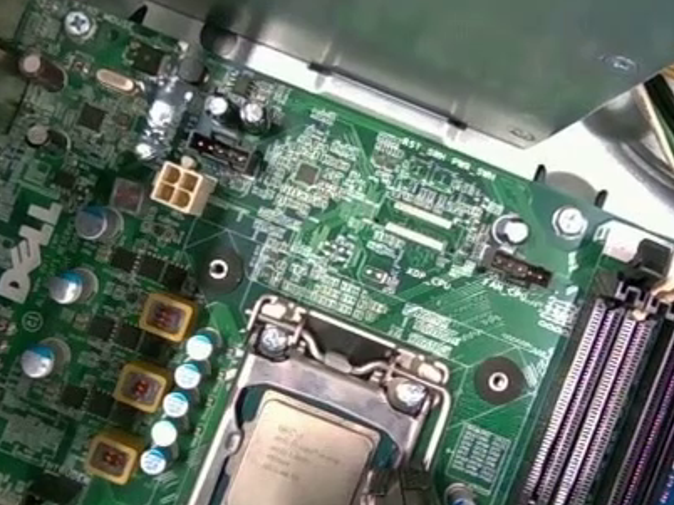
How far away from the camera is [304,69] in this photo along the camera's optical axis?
174mm

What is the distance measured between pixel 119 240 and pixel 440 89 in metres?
0.088

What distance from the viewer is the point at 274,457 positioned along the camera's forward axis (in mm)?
162

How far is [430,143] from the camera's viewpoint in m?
0.167

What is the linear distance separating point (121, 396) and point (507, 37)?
11.9 cm

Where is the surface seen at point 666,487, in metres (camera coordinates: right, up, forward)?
(0.077, -0.055, 0.152)

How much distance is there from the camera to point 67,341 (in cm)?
17.0

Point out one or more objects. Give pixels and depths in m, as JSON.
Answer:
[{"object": "motherboard", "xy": [379, 244], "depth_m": 0.167}, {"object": "socket", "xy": [312, 435], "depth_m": 0.162}]

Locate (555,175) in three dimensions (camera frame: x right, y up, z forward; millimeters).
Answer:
(58, 21, 174)

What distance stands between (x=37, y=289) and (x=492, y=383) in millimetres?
117

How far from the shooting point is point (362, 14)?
0.124 metres

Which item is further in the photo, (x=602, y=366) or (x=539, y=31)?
(x=602, y=366)

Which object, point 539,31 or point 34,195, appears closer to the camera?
point 539,31

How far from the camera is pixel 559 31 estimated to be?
0.317ft

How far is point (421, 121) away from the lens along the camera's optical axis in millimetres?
171

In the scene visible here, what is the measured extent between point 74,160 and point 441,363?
0.346 ft

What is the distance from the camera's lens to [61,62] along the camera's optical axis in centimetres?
17.0
